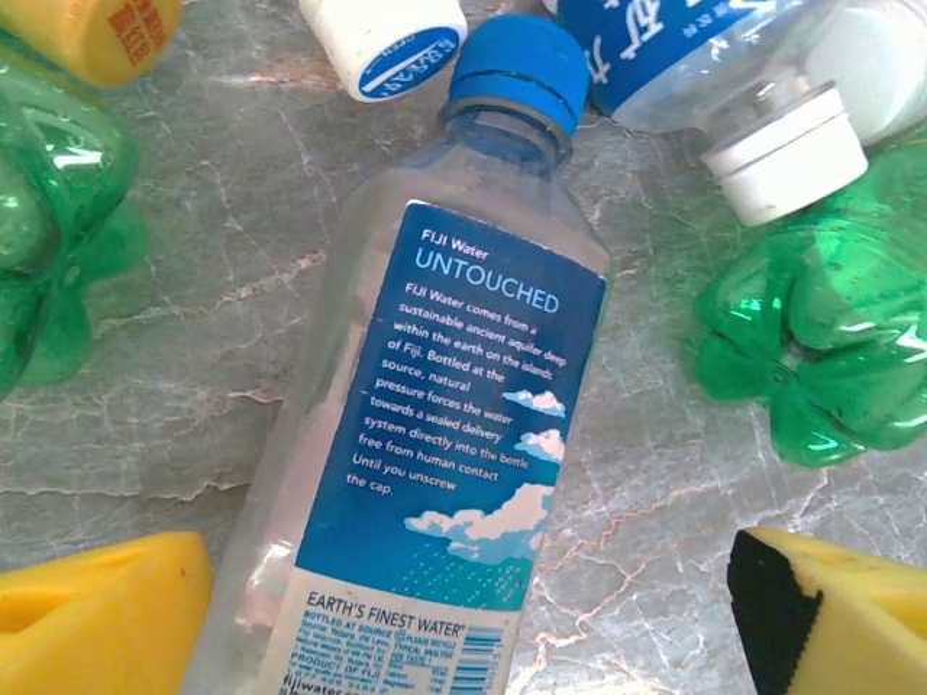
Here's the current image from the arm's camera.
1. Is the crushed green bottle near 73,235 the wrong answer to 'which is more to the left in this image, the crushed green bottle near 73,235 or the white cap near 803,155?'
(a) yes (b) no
(b)
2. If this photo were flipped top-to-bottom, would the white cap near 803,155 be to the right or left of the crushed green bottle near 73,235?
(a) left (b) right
(b)
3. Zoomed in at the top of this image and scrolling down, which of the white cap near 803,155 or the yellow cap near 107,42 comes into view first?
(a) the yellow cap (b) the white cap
(a)
